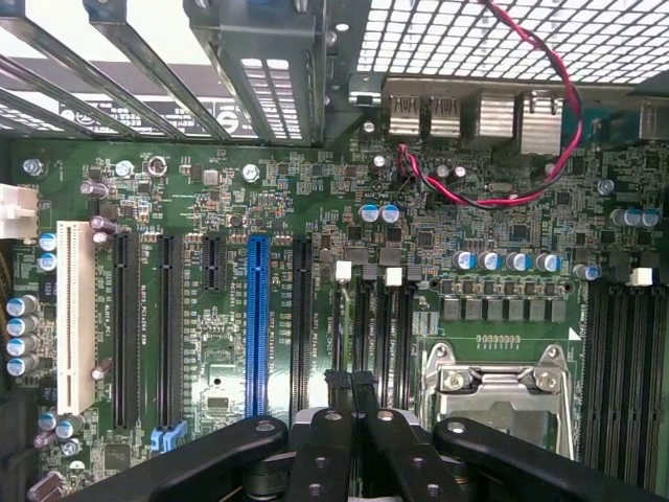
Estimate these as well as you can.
What distance is the metal CPU socket located at (491,386) from the camera at (cm)? Tell me briefly. 19.5 cm from the camera.
I want to know how far the spot at pixel (198,254) is from the camera. Report lengths in cm. Answer in a sentence. That's 19.5 cm.
Need depth of the spot at pixel (256,107) from the camera. Report lengths in cm. Tell me briefly. Estimated at 13.7 cm.
